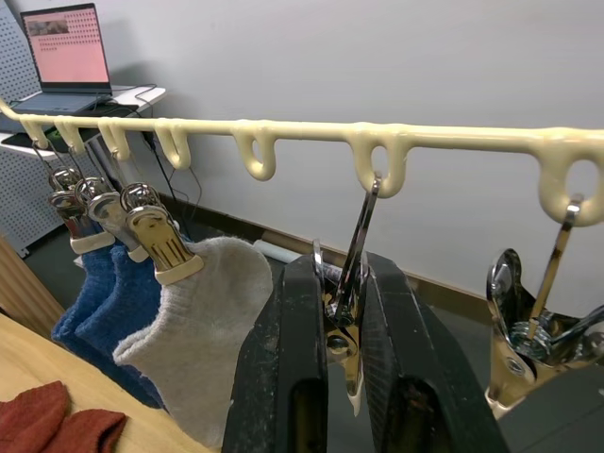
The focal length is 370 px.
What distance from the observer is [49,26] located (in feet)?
3.47

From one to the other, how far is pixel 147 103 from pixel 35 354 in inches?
30.31

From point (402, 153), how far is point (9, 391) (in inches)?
16.49

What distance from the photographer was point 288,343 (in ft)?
0.21

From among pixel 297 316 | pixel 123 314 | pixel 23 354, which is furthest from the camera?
pixel 23 354

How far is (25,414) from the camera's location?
0.31 m

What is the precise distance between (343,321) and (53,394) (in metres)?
0.35

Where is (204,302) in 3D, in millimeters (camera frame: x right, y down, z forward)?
(-46, 36, 171)

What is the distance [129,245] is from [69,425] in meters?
0.23

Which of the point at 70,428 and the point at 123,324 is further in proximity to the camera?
the point at 70,428

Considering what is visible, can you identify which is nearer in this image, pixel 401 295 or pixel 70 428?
pixel 401 295

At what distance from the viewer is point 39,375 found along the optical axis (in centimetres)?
34.4

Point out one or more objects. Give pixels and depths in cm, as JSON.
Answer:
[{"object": "metal clip", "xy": [347, 312], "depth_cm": 9.0}]

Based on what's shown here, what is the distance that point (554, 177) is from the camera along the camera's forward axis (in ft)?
0.27

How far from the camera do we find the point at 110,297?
7.42 inches

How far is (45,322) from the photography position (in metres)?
0.45

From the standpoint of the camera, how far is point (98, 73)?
1035 millimetres

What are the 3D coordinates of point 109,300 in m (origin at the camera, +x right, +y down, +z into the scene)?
(-0.100, 0.039, 0.188)
